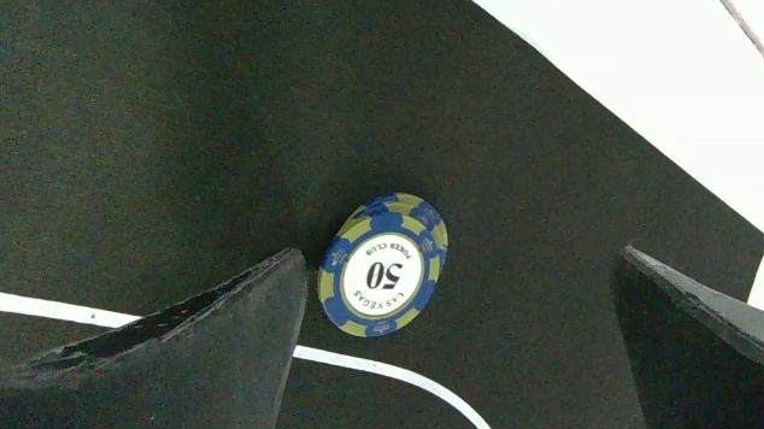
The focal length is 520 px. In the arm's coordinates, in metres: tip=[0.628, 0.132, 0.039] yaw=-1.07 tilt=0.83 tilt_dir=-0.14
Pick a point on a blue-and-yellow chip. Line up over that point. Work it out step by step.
Blue-and-yellow chip: at (383, 266)
Going straight down, the gripper lands at: (419, 237)
Error right in the image ≈ -0.013 m
Error up in the image ≈ -0.008 m
Image right, in the arm's axes = (cos(yaw), sin(yaw)) = (cos(-1.07), sin(-1.07)) = (0.480, -0.877)
Image up, in the arm's axes = (-sin(yaw), cos(yaw)) = (0.877, 0.480)
Move = error right × image right + error up × image up = -0.013 × (0.480, -0.877) + (-0.008) × (0.877, 0.480) = (-0.013, 0.008) m
Target = tip + move = (0.628, 0.132) + (-0.013, 0.008) = (0.615, 0.140) m
Distance to move = √((-0.013)² + 0.008²) = 0.015 m
Lined up to begin with (within 0.02 m)? 0.015 < 0.02, so yes
